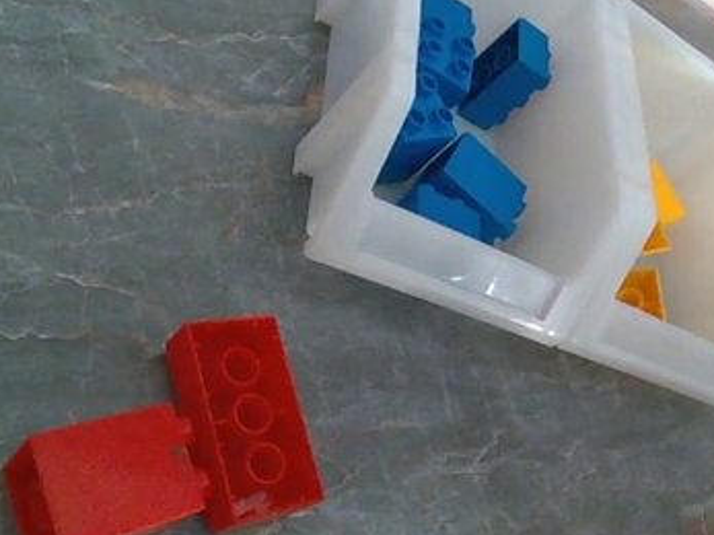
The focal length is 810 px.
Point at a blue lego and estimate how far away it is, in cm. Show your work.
Location: (511, 68)
Opposite edges: (465, 117), (547, 36)
Span in pixels = √((547 − 465)² + (117 − 36)²) = 115 px
True span ≈ 5.6 cm
Distance from the camera = focal length × true span ÷ span in pixels = 810 × 5.6 ÷ 115 = 39.4 cm
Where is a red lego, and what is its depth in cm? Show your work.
Location: (233, 381)
Opposite edges: (217, 322), (268, 517)
Span in pixels = √((268 − 217)² + (517 − 322)²) = 202 px
True span ≈ 6.3 cm
Distance from the camera = focal length × true span ÷ span in pixels = 810 × 6.3 ÷ 202 = 25.3 cm
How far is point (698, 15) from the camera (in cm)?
68.4
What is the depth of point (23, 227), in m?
0.253
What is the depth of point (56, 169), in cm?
26.8
